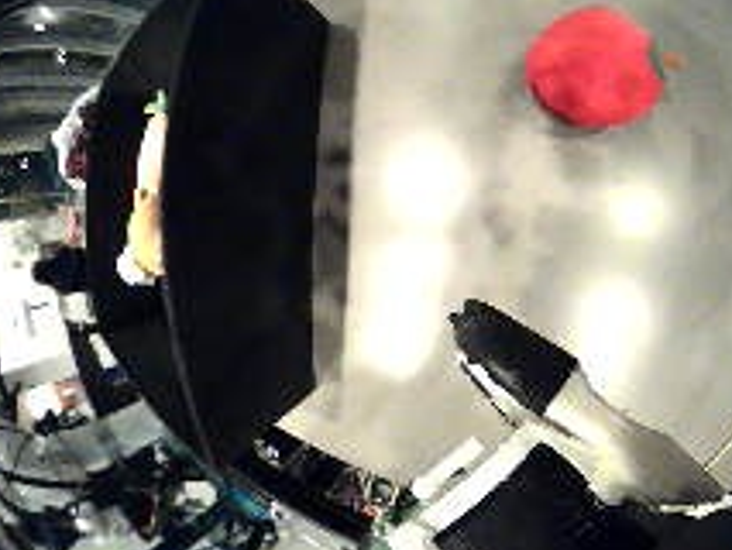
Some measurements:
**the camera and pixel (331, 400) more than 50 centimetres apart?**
no

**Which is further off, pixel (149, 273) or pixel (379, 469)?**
pixel (149, 273)

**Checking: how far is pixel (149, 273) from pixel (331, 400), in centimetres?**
approximately 30.4 centimetres

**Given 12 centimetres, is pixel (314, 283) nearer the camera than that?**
no

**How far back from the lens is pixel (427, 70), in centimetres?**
approximately 16.5 centimetres

